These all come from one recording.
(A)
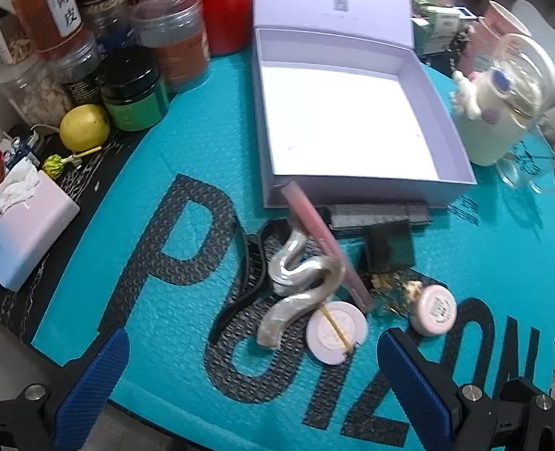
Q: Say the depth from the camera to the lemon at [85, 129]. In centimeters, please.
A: ~25.7 centimeters
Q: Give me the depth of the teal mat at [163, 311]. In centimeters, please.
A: ~23.9 centimeters
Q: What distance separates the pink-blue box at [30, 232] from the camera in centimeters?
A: ~22.1 centimeters
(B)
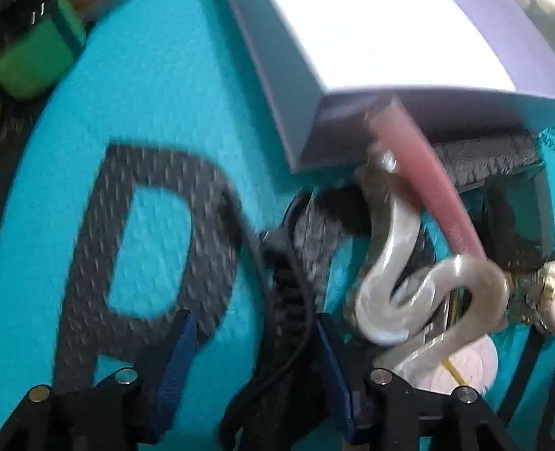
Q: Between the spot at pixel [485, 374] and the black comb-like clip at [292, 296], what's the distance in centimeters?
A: ~11.2 centimeters
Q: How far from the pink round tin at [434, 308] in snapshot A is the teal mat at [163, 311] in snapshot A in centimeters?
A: ~24.9 centimeters
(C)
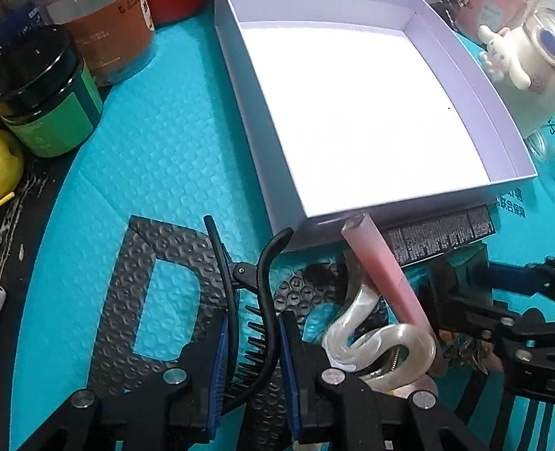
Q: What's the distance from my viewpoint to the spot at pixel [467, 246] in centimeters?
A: ~18.4 centimeters
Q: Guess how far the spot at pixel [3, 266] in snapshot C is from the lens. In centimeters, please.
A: ~14.7 centimeters
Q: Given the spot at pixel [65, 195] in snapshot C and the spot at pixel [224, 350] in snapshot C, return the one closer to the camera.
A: the spot at pixel [224, 350] in snapshot C
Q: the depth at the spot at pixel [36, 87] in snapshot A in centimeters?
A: ~23.7 centimeters
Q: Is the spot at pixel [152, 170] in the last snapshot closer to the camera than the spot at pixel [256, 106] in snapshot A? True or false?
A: true
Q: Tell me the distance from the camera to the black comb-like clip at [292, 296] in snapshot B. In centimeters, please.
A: ~12.6 centimeters
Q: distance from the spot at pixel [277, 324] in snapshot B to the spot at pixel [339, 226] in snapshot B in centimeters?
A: ~5.1 centimeters
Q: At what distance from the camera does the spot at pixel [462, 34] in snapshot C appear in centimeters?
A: ~34.7 centimeters
